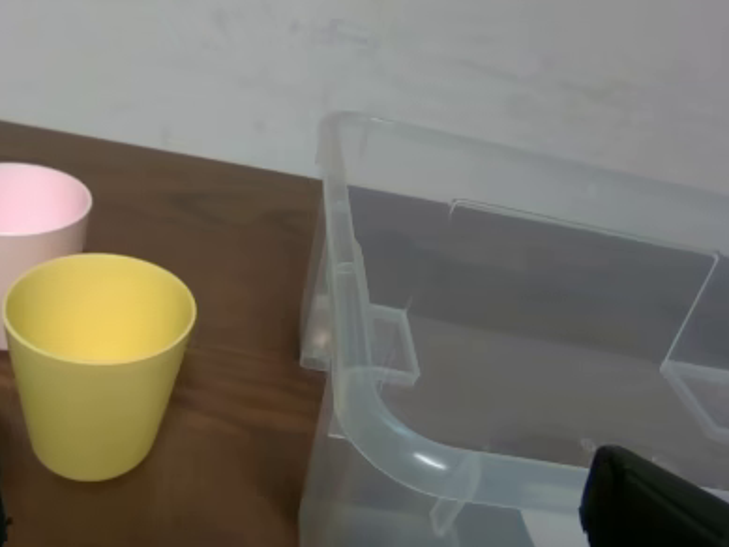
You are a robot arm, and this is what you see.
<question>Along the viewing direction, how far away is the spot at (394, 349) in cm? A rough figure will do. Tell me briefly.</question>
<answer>41 cm from the camera.</answer>
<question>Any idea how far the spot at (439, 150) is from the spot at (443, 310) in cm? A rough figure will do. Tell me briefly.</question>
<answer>About 12 cm apart.</answer>
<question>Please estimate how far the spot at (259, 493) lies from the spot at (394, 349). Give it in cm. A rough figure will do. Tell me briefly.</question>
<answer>Roughly 15 cm in a straight line.</answer>
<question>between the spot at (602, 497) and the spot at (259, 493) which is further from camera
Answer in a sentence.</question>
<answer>It would be the spot at (259, 493).</answer>
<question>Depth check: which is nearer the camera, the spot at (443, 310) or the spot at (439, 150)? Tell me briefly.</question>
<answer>Looks like the spot at (439, 150).</answer>
